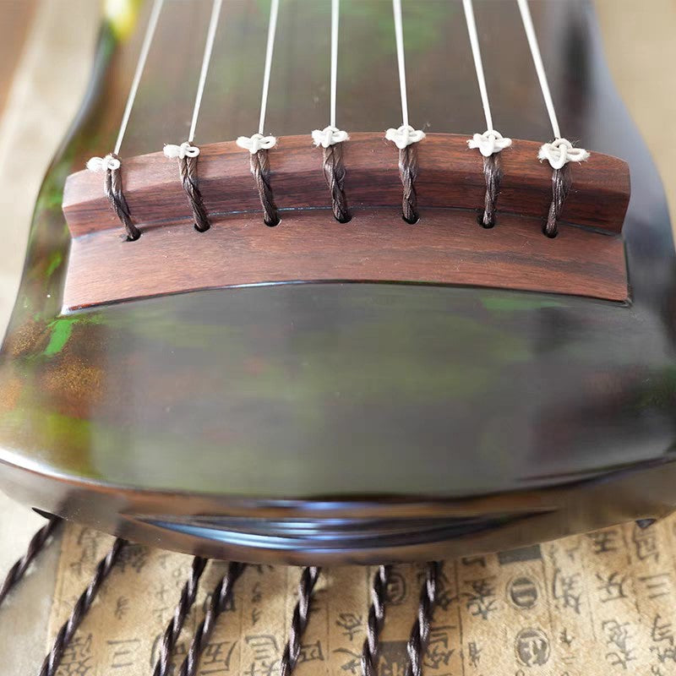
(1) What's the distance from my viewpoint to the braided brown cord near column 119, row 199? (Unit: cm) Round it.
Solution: approx. 36 cm
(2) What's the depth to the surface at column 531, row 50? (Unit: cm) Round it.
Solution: approx. 41 cm
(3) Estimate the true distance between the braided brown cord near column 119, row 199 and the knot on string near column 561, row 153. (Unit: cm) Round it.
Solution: approx. 12 cm
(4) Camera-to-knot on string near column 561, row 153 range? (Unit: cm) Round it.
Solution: approx. 35 cm
